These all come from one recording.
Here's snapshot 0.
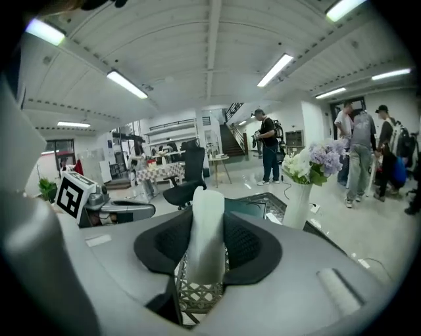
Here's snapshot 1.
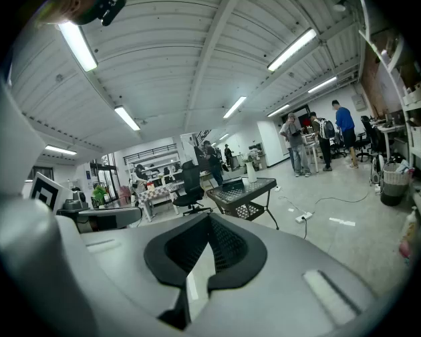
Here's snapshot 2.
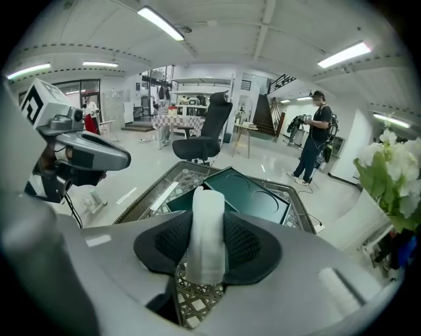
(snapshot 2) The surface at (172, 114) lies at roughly 1.85 meters from the camera.
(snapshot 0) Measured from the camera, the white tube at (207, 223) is 0.08 meters away.
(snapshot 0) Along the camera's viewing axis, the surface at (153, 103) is 2.84 meters out.
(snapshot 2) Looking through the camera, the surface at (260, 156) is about 2.42 meters away.
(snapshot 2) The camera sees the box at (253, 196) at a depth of 0.27 meters.
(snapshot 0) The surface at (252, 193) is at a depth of 1.89 meters.
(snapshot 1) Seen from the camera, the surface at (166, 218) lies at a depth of 2.26 meters.
